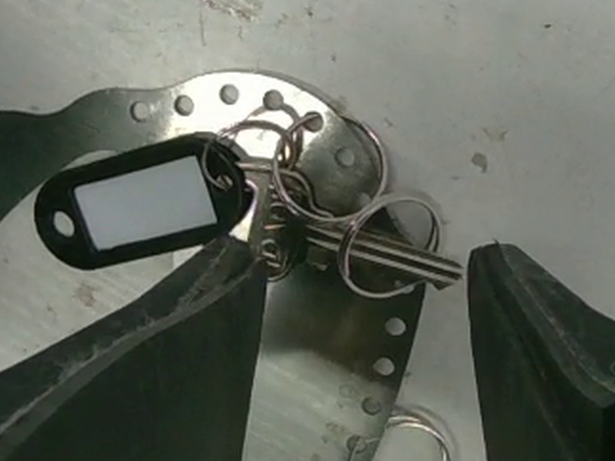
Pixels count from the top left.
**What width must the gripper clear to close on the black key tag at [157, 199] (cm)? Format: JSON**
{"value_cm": 2.2}

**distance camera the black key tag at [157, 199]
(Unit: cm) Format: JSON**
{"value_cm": 17.3}

